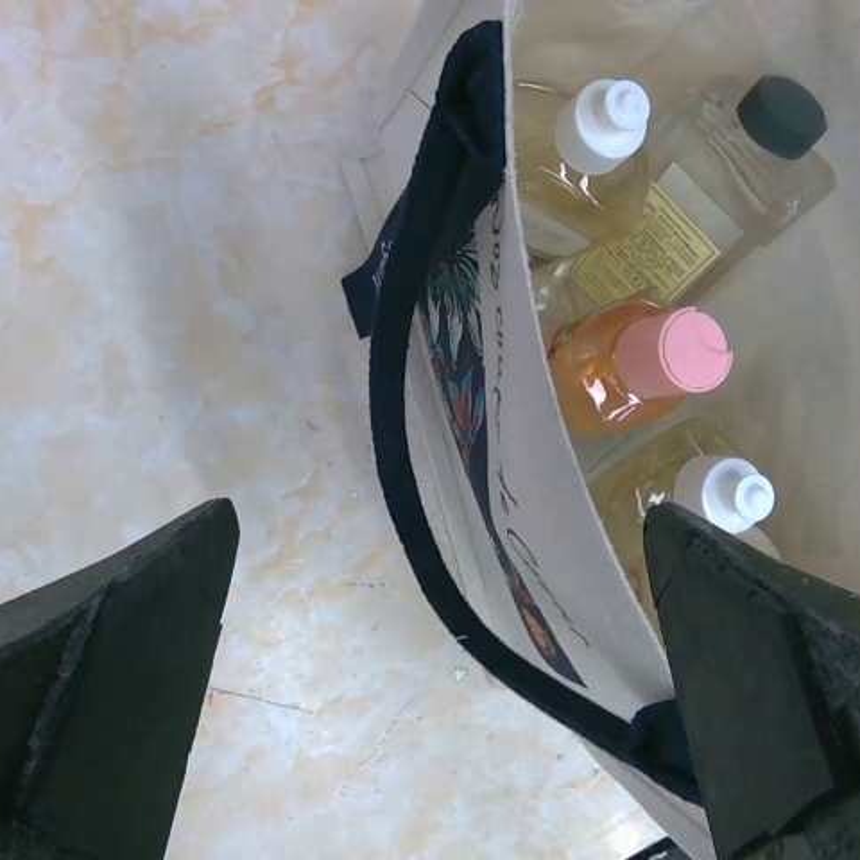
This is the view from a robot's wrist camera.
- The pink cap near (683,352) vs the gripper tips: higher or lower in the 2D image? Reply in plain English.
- The pink cap near (683,352) is higher in the 2D image.
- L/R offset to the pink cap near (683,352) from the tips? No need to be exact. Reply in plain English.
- The left/right displacement of the pink cap near (683,352) relative to the tool tip is 84 mm right.
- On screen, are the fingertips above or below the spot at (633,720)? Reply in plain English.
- In the photo, the fingertips are above the spot at (633,720).
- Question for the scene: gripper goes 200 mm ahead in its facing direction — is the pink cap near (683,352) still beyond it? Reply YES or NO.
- NO
